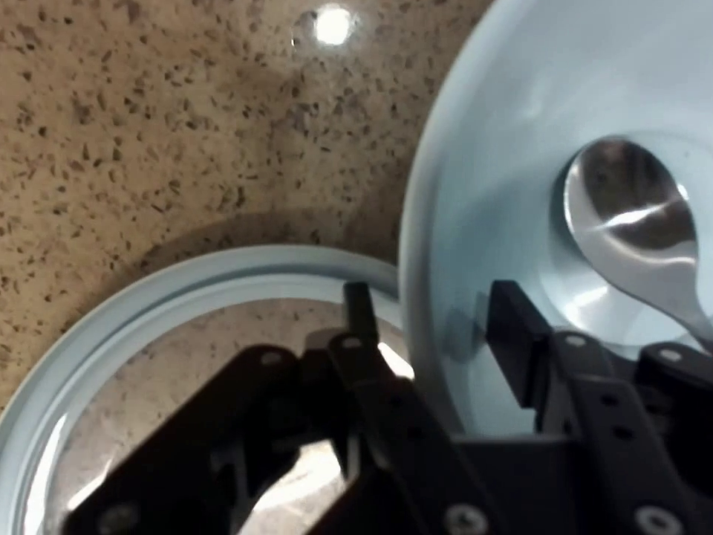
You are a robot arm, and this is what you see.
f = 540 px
> So how far away from us is the blue-rimmed lid at (15, 431) in this picture? Use a full sentence.
The camera is separated from the blue-rimmed lid at (15, 431) by 6.6 inches.
> Please give distance of the blue-rimmed lid at (15, 431) from the spot at pixel (345, 247). Use a full sentence.
The estimated distance from the spot at pixel (345, 247) to the blue-rimmed lid at (15, 431) is 4.7 inches.
> Work out which of the metal spoon at (636, 216) and the spot at pixel (342, 347) is closer to the camera. Use a full sentence.
The nearer to the camera, of the metal spoon at (636, 216) and the spot at pixel (342, 347), is the spot at pixel (342, 347).
> Estimate, in the real 3D scene, the distance from the metal spoon at (636, 216) to the spot at pixel (342, 347). Use a full sentence.
The vector from the metal spoon at (636, 216) to the spot at pixel (342, 347) has a length of 4.7 inches.
